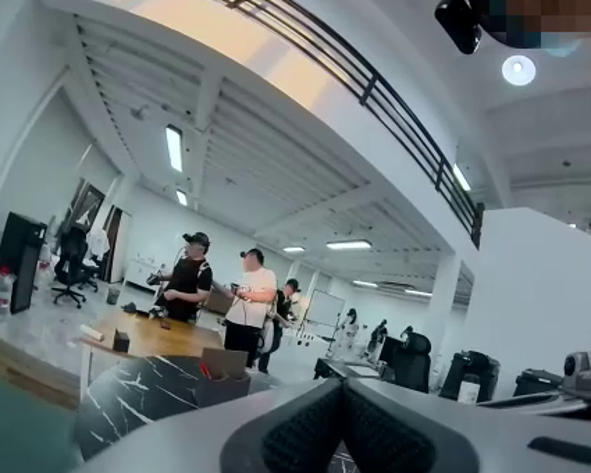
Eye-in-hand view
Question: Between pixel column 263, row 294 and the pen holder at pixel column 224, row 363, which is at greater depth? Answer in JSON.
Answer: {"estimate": "pixel column 263, row 294"}

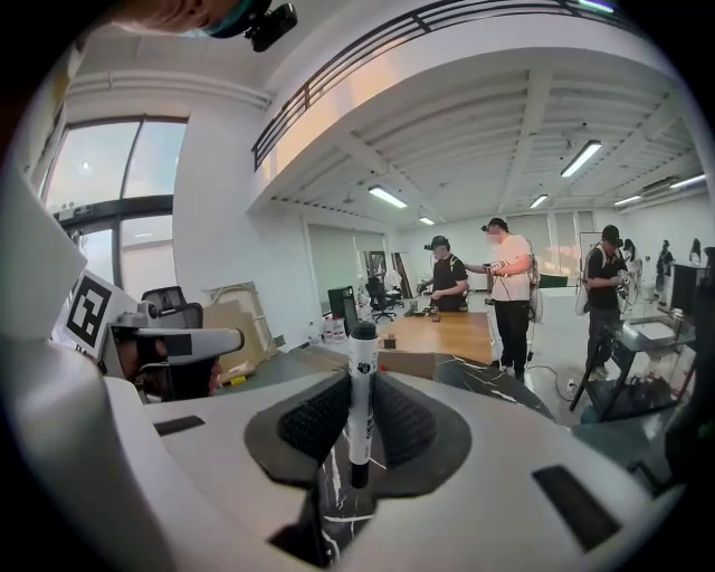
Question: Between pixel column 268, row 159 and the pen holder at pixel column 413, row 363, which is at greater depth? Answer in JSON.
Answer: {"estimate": "pixel column 268, row 159"}

